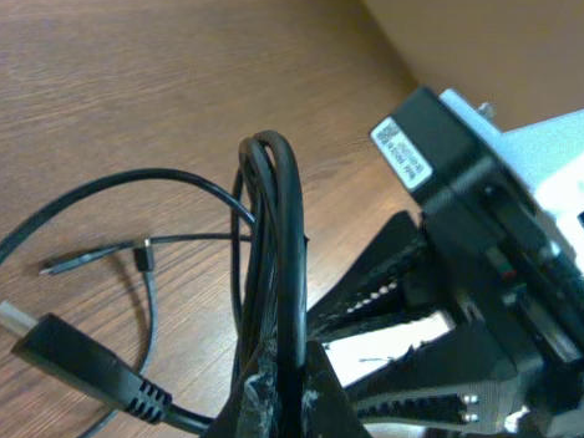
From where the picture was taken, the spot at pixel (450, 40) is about 0.779m away.
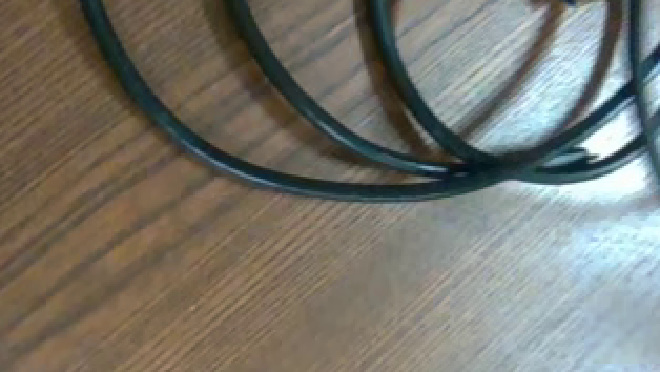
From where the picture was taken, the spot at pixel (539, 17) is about 0.236m away.
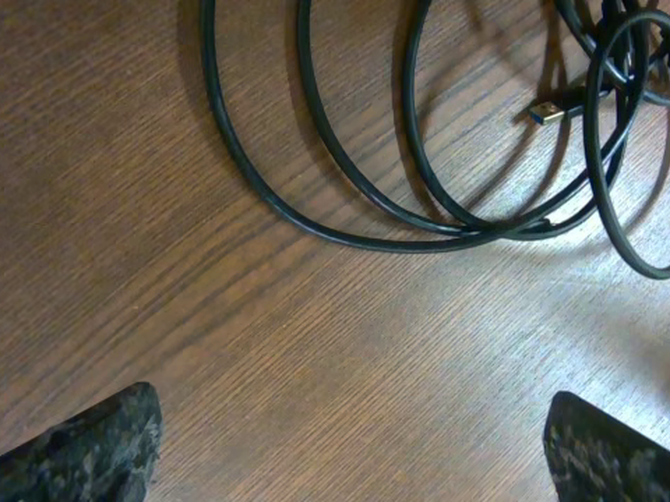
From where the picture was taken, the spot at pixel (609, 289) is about 0.253m away.
